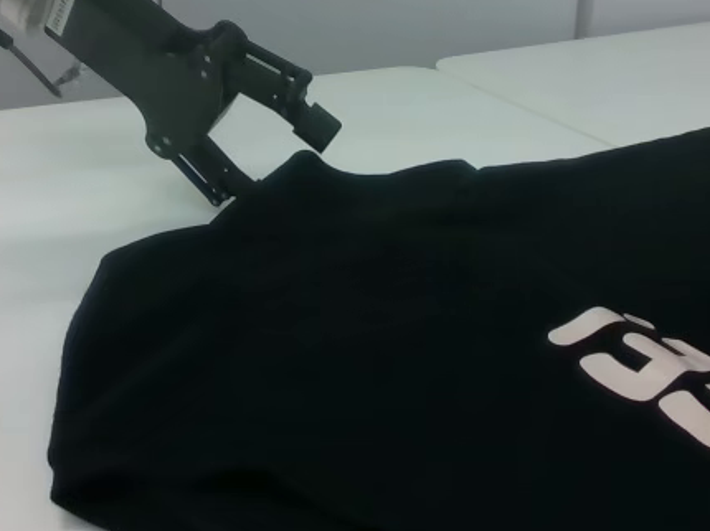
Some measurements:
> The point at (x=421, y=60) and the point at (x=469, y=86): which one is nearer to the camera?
Between the point at (x=421, y=60) and the point at (x=469, y=86), the one that comes first in depth is the point at (x=469, y=86).
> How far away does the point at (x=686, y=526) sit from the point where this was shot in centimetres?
From the viewpoint of this photo, the point at (x=686, y=526) is 32.0 centimeters away.
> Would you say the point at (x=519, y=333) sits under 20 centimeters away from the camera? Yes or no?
No.
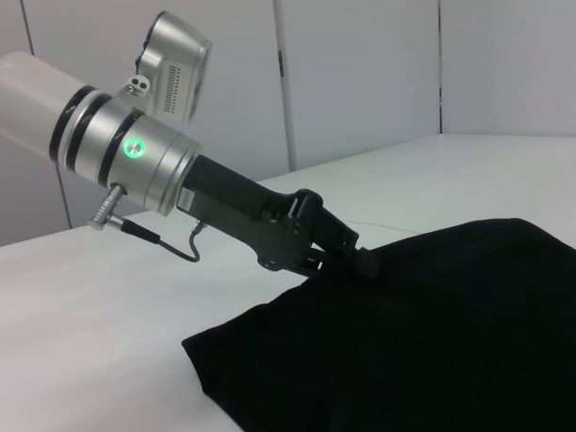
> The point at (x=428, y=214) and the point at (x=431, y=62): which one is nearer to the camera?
Between the point at (x=428, y=214) and the point at (x=431, y=62), the one that comes first in depth is the point at (x=428, y=214).
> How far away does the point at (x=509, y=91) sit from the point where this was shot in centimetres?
From the viewpoint of this photo, the point at (x=509, y=91) is 111.5 centimeters away.
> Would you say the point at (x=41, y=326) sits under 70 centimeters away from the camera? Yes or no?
Yes.
